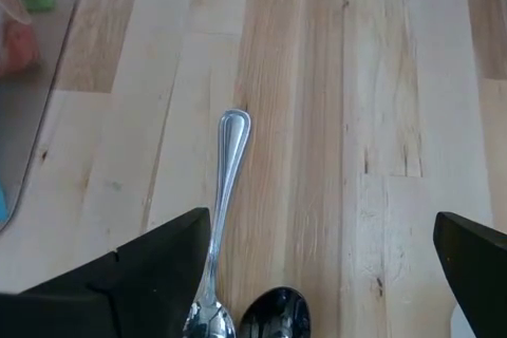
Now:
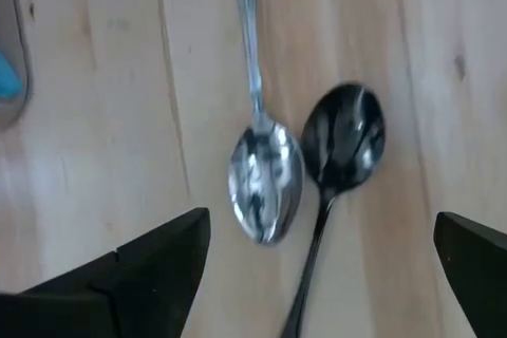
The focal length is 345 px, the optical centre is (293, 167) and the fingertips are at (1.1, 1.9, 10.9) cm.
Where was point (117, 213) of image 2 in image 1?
out of view
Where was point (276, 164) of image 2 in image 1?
out of view
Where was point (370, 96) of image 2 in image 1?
[303, 307]
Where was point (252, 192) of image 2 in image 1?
out of view
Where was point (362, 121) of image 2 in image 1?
[289, 336]
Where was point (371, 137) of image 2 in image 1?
out of view
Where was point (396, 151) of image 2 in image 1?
out of view
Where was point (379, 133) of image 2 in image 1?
out of view
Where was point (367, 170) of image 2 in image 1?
out of view
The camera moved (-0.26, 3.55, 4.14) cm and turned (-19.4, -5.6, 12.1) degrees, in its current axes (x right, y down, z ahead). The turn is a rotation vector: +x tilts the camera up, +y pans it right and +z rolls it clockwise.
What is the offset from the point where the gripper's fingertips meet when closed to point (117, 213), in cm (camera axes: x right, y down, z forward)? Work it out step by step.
Same point in image 1: out of view, so can't triangulate
Depth by eye: about 19.1 cm
Right of the camera = (x - centre x) * depth / focal length = (117 - 293) * 19.1 / 345 = -9.7 cm
Down from the camera = (y - centre y) * depth / focal length = (213 - 167) * 19.1 / 345 = 2.5 cm
Offset = (right, down, depth) - fingertips = (-9.7, 2.5, 19.1) - (1.1, 1.9, 10.9) = (-10.8, 0.6, 8.2) cm
Would the fingertips close on that exact spot? no
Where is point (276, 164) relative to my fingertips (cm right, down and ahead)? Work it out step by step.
Same point in image 1: out of view, so can't triangulate
Depth by eye: about 16.2 cm
Right of the camera = (x - centre x) * depth / focal length = (276 - 293) * 16.2 / 345 = -0.8 cm
Down from the camera = (y - centre y) * depth / focal length = (164 - 167) * 16.2 / 345 = -0.1 cm
Offset = (right, down, depth) - fingertips = (-0.8, -0.1, 16.2) - (1.1, 1.9, 10.9) = (-1.9, -2.0, 5.3) cm
Would the fingertips close on that exact spot? no
